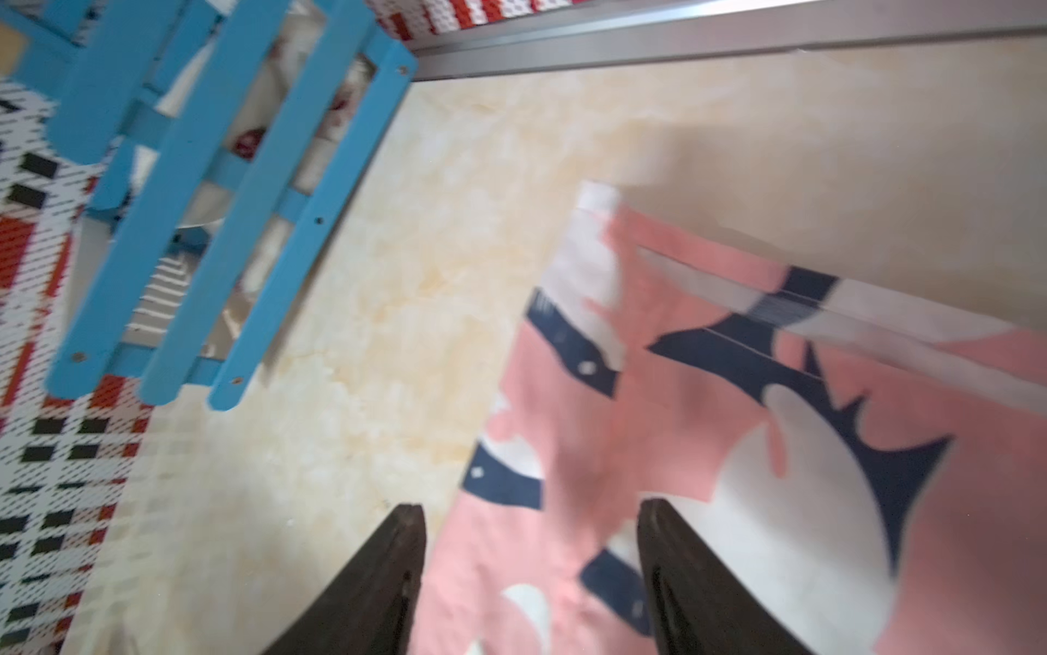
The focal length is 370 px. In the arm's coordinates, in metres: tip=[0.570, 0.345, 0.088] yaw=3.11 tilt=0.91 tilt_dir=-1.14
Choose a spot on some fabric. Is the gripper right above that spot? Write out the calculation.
Fabric: pixel (826, 412)
Going straight down, the gripper lands at: (600, 508)
Offset right in the picture ≈ 0.076 m
Offset up in the picture ≈ 0.030 m
Picture right, in the arm's axes = (cos(yaw), sin(yaw)) = (cos(3.11), sin(3.11)) = (-1.000, 0.032)
Picture up, in the arm's axes = (-sin(yaw), cos(yaw)) = (-0.032, -1.000)
Move = offset right × picture right + offset up × picture up = 0.076 × (-1.000, 0.032) + 0.030 × (-0.032, -1.000) = (-0.077, -0.028) m
Target = tip + move = (0.570, 0.345) + (-0.077, -0.028) = (0.493, 0.317) m
Distance to move = √((-0.077)² + (-0.028)²) = 0.082 m
Lined up (within 0.02 m)? 0.082 ≥ 0.02, so no
